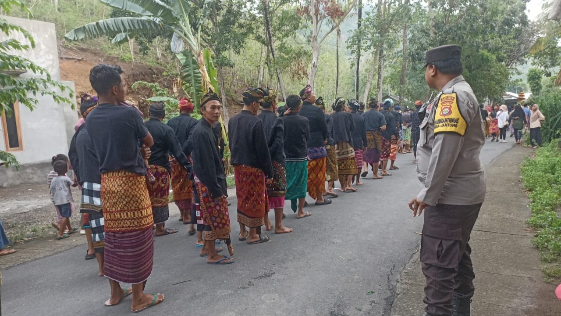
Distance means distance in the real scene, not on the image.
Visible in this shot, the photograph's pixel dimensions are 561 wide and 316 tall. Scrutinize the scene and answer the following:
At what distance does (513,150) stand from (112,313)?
15.2m

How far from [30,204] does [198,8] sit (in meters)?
9.66

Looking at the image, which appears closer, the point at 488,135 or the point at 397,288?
the point at 397,288

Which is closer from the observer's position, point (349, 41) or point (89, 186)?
point (89, 186)

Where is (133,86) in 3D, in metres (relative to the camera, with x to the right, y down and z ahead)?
(-5.97, -2.90, 15.47)

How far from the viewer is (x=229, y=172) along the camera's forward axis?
11703mm

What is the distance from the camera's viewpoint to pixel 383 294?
357cm

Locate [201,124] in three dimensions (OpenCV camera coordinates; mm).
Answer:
(-885, -375, 4273)

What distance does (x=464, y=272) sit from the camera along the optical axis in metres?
2.85

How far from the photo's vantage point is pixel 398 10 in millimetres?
18734

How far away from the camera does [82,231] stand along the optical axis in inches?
242

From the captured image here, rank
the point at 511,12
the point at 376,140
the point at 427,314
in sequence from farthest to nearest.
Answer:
the point at 511,12 → the point at 376,140 → the point at 427,314

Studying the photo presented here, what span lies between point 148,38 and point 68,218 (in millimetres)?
11493

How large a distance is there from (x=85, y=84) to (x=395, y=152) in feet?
48.1

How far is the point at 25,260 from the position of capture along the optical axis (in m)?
5.07

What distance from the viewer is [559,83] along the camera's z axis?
31.5 feet

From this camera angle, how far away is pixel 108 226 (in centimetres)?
337

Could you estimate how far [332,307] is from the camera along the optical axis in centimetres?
334

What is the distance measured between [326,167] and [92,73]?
5.46m

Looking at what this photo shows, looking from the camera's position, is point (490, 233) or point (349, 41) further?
point (349, 41)

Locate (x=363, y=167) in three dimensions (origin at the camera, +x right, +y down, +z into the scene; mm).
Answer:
(2580, 293, 11867)

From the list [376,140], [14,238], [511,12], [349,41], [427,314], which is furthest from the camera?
[511,12]

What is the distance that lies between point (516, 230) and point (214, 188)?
13.3 feet
